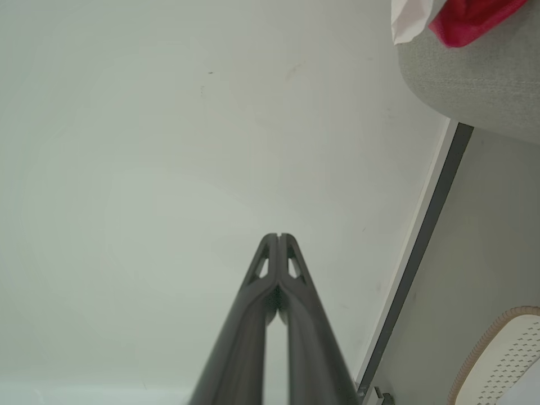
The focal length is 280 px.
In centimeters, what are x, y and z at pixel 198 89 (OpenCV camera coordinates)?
(-14.4, -22.8, 57.5)

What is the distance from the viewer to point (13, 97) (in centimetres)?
56.3

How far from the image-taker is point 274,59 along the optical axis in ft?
1.829

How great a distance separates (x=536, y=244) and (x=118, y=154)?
0.844 meters

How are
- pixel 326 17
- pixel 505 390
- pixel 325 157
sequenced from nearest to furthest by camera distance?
1. pixel 505 390
2. pixel 326 17
3. pixel 325 157

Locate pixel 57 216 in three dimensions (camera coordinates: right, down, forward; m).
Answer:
(-0.515, 0.033, 0.668)

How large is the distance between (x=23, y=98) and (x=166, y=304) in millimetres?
589

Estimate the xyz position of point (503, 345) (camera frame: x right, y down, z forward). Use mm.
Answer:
(333, 203, 347)

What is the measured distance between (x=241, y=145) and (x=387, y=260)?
1.648 feet

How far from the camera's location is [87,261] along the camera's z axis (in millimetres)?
722

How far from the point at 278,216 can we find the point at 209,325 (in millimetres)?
421

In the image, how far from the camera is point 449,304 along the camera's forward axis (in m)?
0.638

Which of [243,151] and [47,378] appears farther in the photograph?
[47,378]

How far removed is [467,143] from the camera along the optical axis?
62.8 cm

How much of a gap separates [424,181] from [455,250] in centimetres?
18.6

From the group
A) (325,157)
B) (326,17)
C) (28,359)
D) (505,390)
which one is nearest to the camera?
(505,390)

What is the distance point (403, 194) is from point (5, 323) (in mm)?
1203

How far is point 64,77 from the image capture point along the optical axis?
556 mm

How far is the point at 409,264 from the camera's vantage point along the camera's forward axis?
0.746 meters

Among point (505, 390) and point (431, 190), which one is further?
point (431, 190)

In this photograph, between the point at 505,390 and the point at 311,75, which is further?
the point at 311,75

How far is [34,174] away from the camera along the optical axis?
62.6cm

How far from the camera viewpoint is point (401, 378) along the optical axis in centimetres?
78.8
